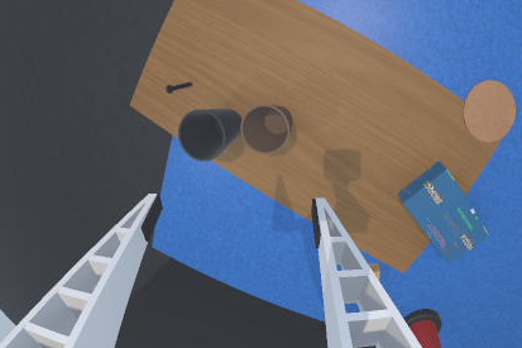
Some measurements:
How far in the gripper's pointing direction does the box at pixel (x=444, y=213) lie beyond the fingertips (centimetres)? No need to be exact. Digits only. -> 22
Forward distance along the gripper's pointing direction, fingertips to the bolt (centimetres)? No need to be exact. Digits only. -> 40
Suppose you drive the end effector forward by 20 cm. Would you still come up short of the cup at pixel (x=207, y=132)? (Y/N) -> Y
